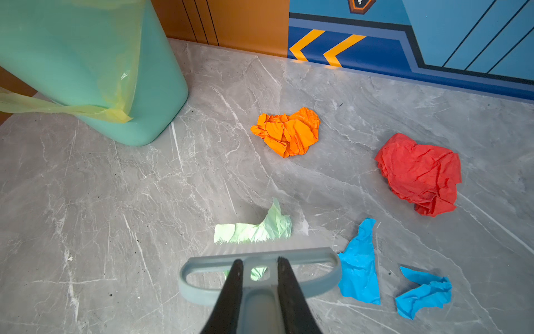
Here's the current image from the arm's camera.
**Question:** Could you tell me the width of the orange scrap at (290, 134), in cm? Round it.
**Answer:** 10

